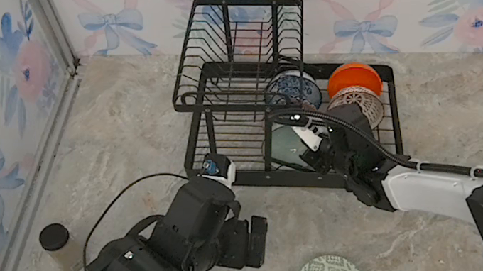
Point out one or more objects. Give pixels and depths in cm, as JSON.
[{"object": "blue floral bowl", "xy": [288, 84], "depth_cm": 110.5}, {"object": "left dark cap bottle", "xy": [52, 236], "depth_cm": 84.3}]
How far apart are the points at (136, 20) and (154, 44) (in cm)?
7.7
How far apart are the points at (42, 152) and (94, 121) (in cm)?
13.0
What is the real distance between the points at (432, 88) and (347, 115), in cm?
46.2
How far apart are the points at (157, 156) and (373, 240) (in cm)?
45.6
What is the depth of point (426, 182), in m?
0.676
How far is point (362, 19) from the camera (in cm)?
119.2
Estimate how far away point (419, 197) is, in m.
0.698
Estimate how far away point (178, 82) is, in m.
0.869
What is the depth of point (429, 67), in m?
1.234
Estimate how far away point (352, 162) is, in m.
0.794
